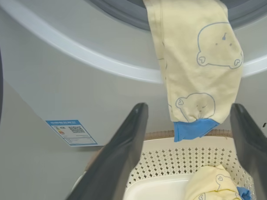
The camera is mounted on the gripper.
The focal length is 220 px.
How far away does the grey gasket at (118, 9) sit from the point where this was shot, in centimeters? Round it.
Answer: 25 centimetres.
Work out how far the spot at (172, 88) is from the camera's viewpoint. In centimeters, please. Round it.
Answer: 29 centimetres.
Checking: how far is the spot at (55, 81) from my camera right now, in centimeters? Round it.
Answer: 34 centimetres.
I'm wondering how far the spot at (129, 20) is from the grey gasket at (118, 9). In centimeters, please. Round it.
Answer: 2 centimetres.
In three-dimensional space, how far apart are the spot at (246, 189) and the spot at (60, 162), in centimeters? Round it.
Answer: 39 centimetres.
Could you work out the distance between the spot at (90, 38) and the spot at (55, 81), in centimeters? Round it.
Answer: 9 centimetres.
